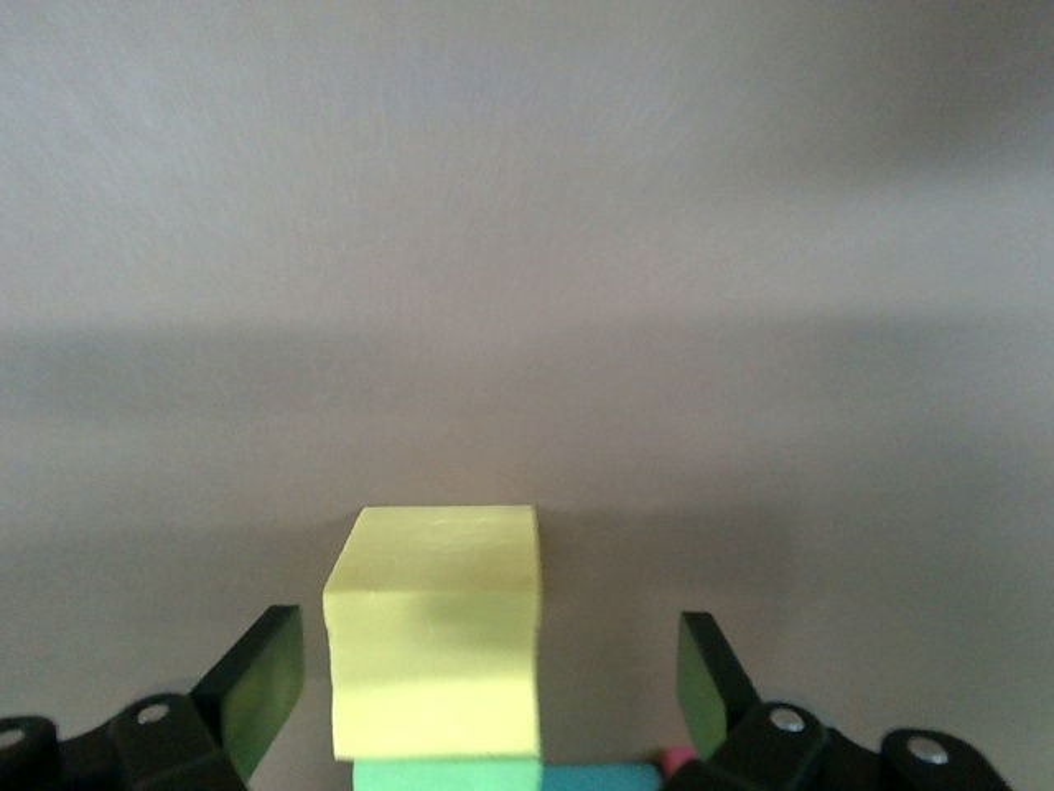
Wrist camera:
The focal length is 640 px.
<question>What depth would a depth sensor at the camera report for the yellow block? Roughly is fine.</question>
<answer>about 7 inches</answer>
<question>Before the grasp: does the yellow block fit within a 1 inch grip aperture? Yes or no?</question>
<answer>no</answer>
